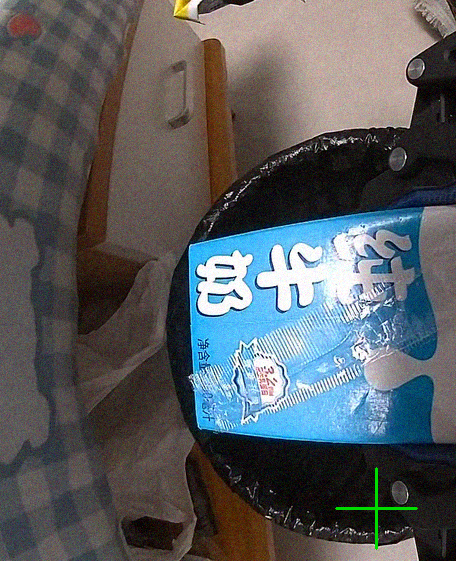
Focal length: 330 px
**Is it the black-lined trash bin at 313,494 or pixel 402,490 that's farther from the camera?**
The black-lined trash bin at 313,494

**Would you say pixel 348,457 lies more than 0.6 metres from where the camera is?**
No

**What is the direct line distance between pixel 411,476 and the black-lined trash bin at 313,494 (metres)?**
0.165 metres

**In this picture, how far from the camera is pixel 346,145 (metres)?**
0.206 metres

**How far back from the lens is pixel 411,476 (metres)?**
0.062 metres

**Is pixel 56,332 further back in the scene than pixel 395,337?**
Yes

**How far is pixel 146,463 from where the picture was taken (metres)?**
0.238 metres

